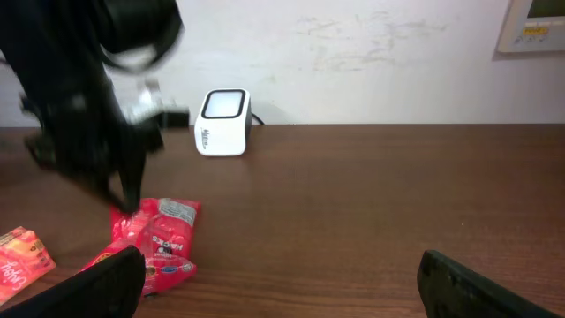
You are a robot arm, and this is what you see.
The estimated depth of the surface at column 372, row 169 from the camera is 0.454 m.
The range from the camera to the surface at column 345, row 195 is 0.397 m.
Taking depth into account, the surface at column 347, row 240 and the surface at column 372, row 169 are 0.166 m apart.
